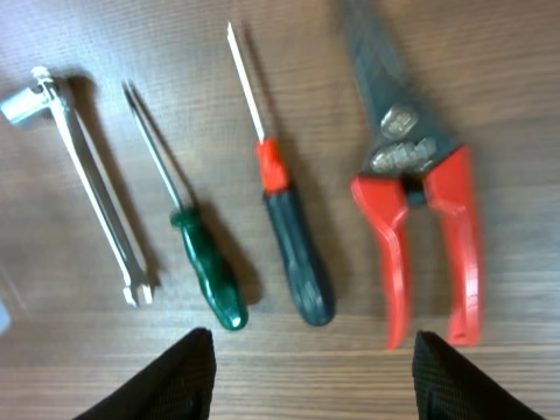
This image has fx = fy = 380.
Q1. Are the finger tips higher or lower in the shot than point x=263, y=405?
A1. higher

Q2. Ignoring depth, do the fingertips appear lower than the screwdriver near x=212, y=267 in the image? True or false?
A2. true

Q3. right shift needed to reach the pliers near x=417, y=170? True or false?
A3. true

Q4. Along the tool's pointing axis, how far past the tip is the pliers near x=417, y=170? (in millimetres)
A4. 82 millimetres

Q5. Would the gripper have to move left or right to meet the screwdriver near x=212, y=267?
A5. left

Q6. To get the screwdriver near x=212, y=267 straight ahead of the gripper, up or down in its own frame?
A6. down

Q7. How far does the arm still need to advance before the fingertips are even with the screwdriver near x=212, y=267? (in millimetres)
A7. 93 millimetres

